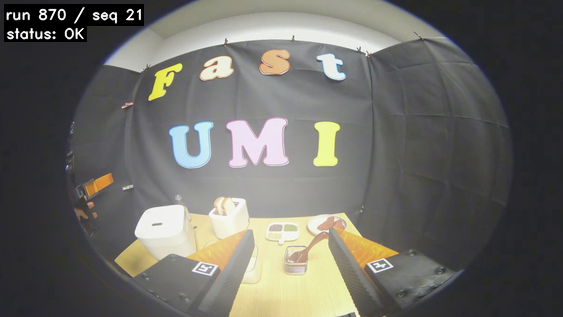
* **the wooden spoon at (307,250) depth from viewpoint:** 39.3 centimetres
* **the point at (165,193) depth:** 77.2 centimetres
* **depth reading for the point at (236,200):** 72.7 centimetres
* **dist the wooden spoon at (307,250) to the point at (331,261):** 14.8 centimetres
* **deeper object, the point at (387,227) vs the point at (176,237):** The point at (387,227)
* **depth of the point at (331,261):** 41.3 centimetres
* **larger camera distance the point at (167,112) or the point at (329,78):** The point at (329,78)
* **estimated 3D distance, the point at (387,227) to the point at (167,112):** 168.3 centimetres
